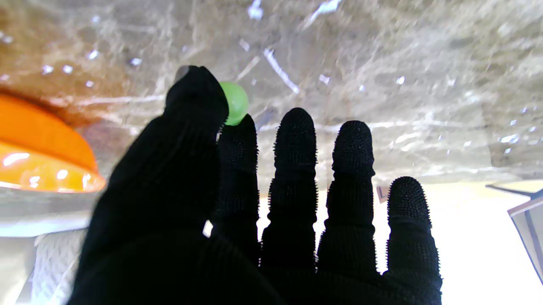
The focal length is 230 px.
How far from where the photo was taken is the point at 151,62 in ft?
0.454

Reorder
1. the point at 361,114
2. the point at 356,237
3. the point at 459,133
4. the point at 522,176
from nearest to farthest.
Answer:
the point at 356,237 < the point at 361,114 < the point at 459,133 < the point at 522,176

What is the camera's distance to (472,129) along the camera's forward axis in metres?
0.210

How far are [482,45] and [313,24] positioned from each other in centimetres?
9.5

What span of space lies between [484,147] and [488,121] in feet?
0.225

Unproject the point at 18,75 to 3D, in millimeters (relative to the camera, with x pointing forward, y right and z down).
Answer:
(148, -168, -53)

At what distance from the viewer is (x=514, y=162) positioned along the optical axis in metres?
0.288

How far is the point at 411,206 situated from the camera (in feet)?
0.356

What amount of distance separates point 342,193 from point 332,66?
0.078 metres

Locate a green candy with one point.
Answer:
(234, 101)

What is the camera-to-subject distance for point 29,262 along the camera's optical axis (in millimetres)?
486

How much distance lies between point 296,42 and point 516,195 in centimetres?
51.6

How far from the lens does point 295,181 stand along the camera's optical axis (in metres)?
0.109

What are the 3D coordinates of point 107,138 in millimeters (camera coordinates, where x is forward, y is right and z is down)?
(233, -170, -18)

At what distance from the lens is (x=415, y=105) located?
177 mm

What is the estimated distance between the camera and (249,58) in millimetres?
135

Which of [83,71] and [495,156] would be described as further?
[495,156]

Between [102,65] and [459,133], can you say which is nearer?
[102,65]
